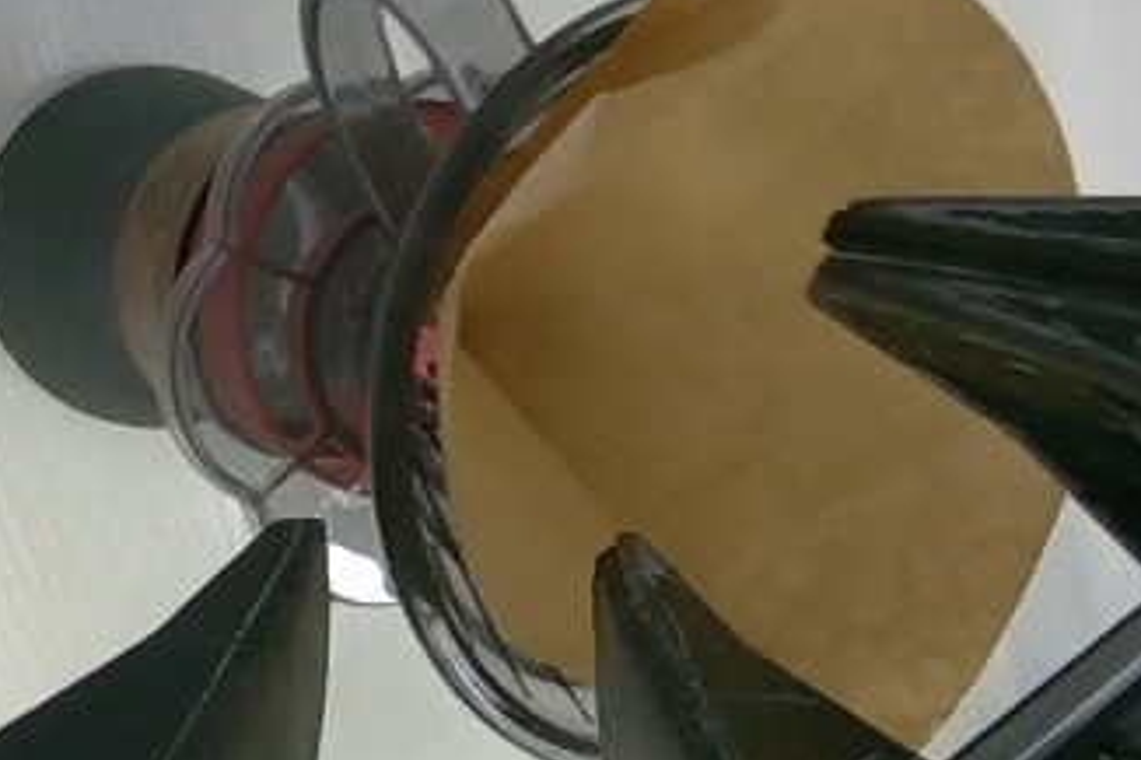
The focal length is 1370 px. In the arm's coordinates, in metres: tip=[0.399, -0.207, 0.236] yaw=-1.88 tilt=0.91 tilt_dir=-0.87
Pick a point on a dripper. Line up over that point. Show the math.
Dripper: at (323, 257)
Where the gripper would land: (418, 542)
Offset right in the picture ≈ 0.016 m, ignoring height (the point only appears left of the landing spot because of the viewpoint)
Offset up in the picture ≈ 0.029 m
Picture right, in the arm's axes = (cos(yaw), sin(yaw)) = (cos(-1.88), sin(-1.88)) = (-0.304, -0.953)
Picture up, in the arm's axes = (-sin(yaw), cos(yaw)) = (0.953, -0.304)
Move = offset right * picture right + offset up * picture up = 0.016 * (-0.304, -0.953) + 0.029 * (0.953, -0.304) = (0.023, -0.024) m
New position = tip + move = (0.399, -0.207) + (0.023, -0.024) = (0.422, -0.231) m
Distance to move = sqrt(0.023^2 + (-0.024)^2) = 0.033 m
Lined up before moving (within 0.02 m)? 0.033 >= 0.02, so no
